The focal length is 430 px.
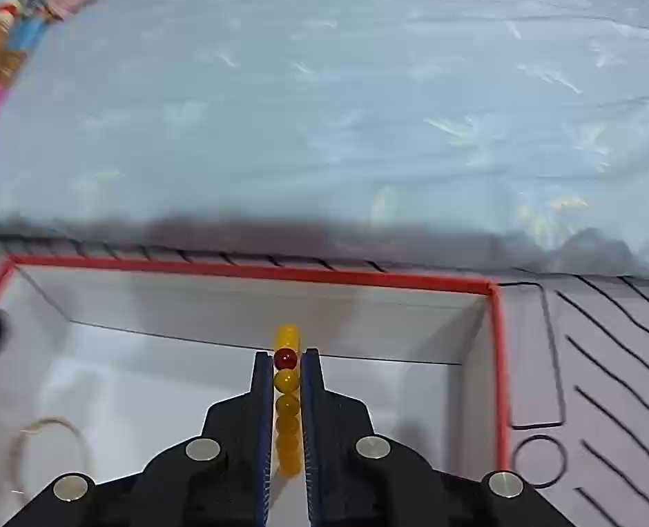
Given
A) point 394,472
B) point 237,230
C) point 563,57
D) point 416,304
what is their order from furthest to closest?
point 563,57
point 237,230
point 416,304
point 394,472

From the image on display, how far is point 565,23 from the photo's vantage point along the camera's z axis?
329 mm

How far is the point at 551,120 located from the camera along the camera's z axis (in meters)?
0.23

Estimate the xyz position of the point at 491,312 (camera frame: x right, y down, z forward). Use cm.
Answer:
(5.6, 1.6, 13.5)

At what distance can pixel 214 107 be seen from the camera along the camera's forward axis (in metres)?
0.28

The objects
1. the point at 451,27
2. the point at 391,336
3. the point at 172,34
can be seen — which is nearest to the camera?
the point at 391,336

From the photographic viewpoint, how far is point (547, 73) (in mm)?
270

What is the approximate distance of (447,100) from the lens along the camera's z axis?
0.833ft

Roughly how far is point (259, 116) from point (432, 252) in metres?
0.14

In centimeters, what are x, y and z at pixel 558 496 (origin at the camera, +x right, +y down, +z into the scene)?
(10.2, 9.8, 14.3)

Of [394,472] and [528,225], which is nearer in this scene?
[394,472]

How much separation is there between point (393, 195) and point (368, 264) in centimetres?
3.7

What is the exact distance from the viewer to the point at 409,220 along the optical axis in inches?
7.84

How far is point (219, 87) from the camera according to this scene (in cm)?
29.3

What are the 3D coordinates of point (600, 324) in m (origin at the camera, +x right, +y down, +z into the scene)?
(0.143, 0.031, 0.187)

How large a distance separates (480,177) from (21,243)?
32.4 cm

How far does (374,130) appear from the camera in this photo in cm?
24.2

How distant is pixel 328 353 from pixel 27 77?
0.49 metres

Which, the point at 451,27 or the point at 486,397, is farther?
the point at 451,27

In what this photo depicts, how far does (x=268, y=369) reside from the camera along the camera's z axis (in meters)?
0.11

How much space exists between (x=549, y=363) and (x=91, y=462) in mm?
228

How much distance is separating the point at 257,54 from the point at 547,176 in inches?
9.57

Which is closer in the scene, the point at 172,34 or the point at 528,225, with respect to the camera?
the point at 528,225
